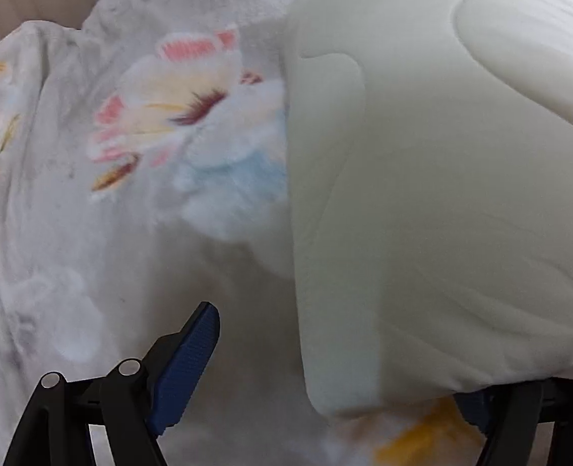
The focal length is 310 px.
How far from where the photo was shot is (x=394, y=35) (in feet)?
0.30

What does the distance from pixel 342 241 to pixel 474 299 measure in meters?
0.04

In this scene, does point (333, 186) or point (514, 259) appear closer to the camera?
point (514, 259)

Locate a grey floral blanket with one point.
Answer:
[118,202]

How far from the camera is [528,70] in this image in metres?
0.07

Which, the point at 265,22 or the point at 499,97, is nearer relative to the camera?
the point at 499,97

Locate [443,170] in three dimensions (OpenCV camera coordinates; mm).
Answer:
(40, -16, 70)

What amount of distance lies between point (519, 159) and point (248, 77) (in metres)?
0.25

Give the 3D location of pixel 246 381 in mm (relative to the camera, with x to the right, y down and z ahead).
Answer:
(-23, 78, 150)

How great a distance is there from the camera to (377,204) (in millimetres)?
81

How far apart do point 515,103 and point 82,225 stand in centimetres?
28.4

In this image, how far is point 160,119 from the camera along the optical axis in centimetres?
25.6

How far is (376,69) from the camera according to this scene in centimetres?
9.2

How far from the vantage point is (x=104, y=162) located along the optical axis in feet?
0.81

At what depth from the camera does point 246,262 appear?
0.18 meters

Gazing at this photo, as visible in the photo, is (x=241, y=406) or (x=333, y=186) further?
(x=241, y=406)

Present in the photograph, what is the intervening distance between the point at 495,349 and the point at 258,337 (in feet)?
0.41

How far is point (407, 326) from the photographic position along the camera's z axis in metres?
0.07
